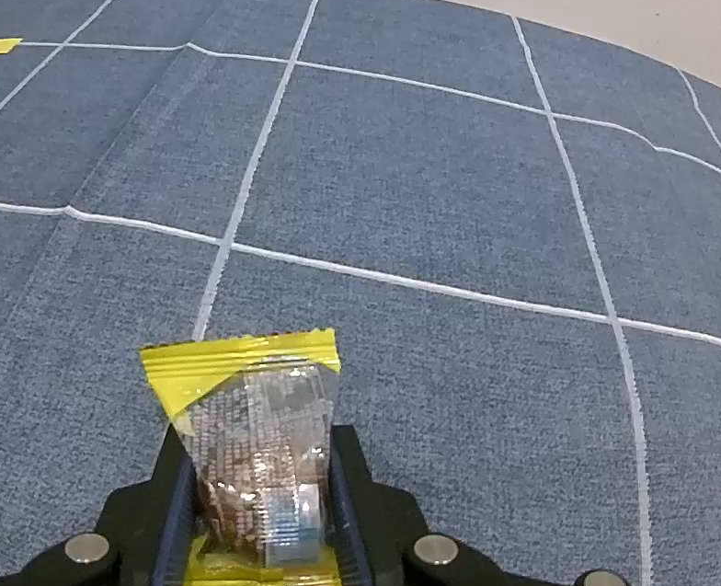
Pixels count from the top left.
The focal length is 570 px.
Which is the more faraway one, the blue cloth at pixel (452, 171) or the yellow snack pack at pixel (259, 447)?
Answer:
blue cloth
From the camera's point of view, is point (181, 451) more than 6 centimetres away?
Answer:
Yes
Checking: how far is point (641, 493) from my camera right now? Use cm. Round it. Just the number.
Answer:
13
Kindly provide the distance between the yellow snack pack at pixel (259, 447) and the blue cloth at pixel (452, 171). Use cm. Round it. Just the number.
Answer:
14
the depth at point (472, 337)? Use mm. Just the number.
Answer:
161
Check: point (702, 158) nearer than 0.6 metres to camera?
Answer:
Yes
